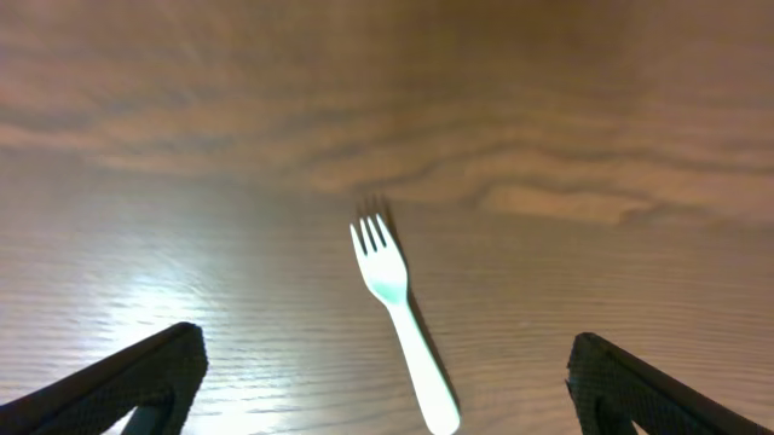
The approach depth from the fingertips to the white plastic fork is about 5.3 inches.
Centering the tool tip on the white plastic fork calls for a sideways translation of 0.1 inches to the left.
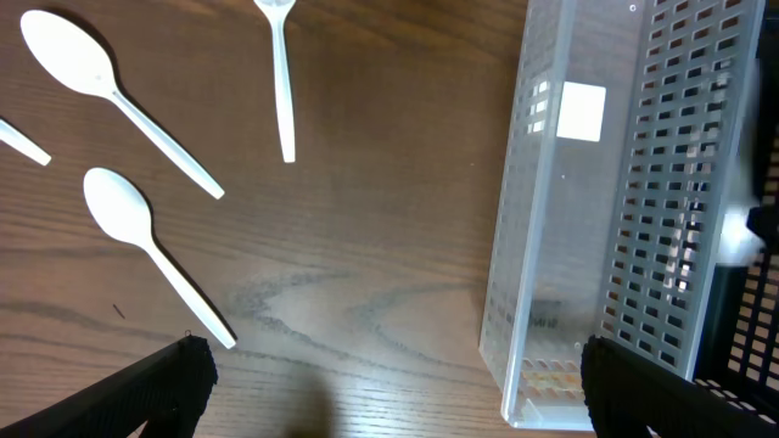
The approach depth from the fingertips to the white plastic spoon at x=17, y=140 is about 8.1 inches.
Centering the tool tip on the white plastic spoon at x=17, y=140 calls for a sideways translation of 10.5 inches to the left.
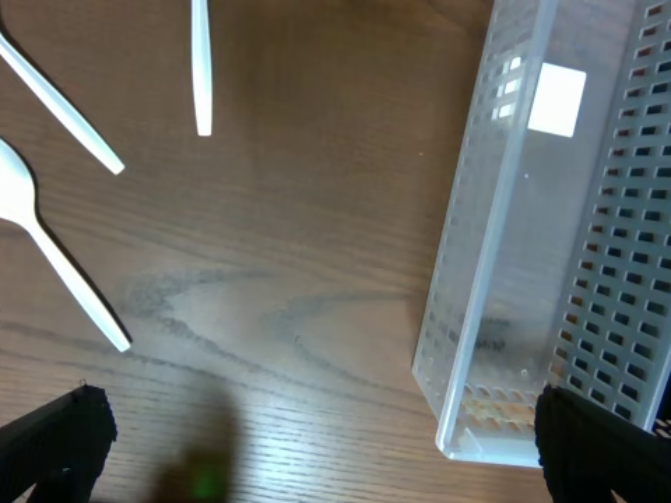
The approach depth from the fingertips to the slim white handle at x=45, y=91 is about 8.6 inches.
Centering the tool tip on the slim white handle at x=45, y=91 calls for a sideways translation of 6.5 inches to the left.
